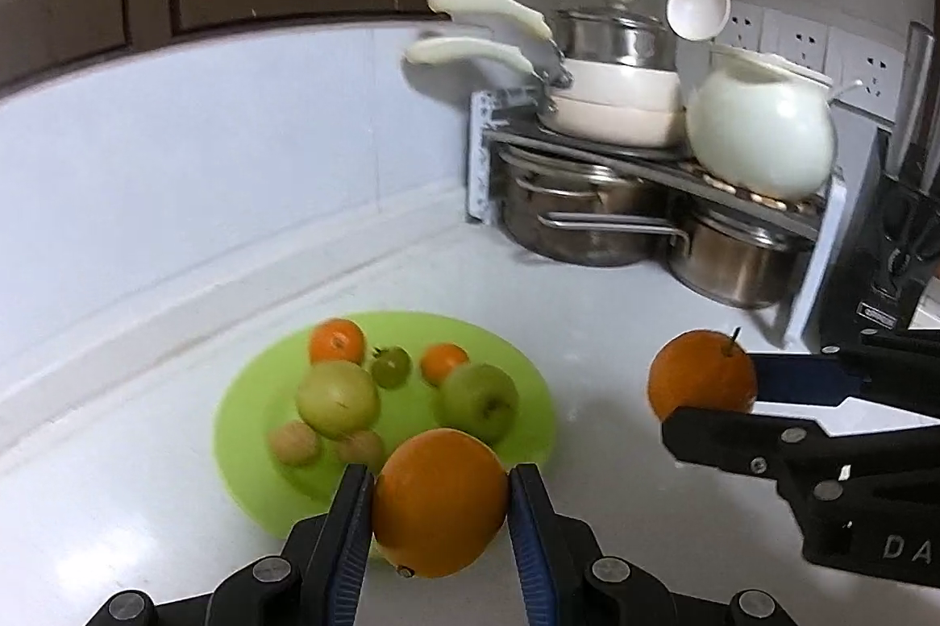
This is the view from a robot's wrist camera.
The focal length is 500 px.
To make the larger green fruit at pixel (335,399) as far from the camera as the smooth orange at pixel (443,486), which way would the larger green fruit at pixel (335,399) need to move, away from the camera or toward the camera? Toward the camera.
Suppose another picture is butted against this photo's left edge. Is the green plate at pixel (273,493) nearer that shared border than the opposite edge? Yes.
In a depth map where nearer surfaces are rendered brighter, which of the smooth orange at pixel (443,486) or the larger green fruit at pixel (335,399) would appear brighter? The smooth orange.
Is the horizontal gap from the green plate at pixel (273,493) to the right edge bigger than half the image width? Yes.
